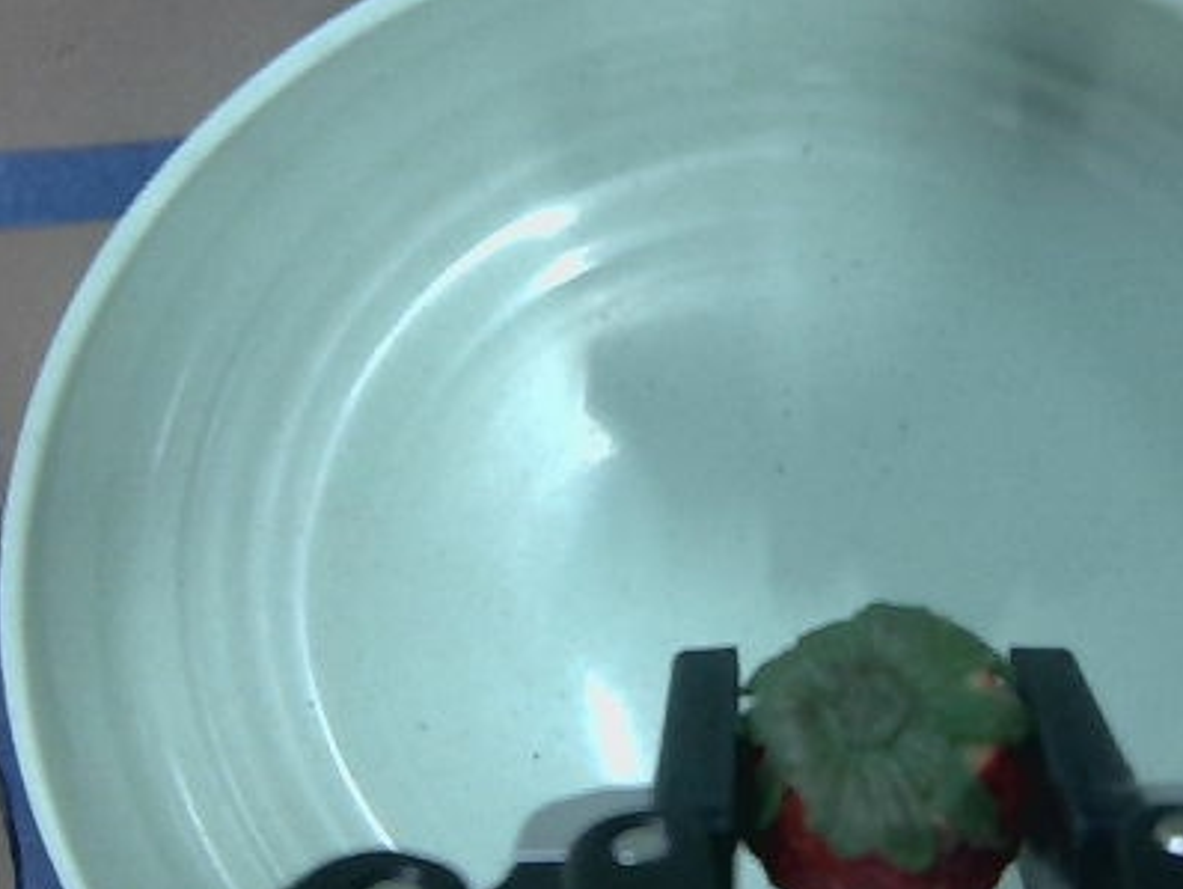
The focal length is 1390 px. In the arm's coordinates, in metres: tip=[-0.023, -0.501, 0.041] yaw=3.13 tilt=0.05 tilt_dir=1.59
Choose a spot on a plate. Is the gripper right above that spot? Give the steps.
Plate: at (738, 266)
Where the gripper would land: (879, 734)
Gap right in the image ≈ -0.017 m
Gap up in the image ≈ 0.049 m
Image right, in the arm's axes = (cos(yaw), sin(yaw)) = (cos(3.13), sin(3.13)) = (-1.000, 0.012)
Image up, in the arm's axes = (-sin(yaw), cos(yaw)) = (-0.012, -1.000)
Move = gap right × image right + gap up × image up = -0.017 × (-1.000, 0.012) + 0.049 × (-0.012, -1.000) = (0.016, -0.049) m
New position = tip + move = (-0.023, -0.501) + (0.016, -0.049) = (-0.007, -0.550) m
Distance to move = √(0.016² + (-0.049)²) = 0.052 m
Lined up (within 0.02 m)? 0.052 ≥ 0.02, so no
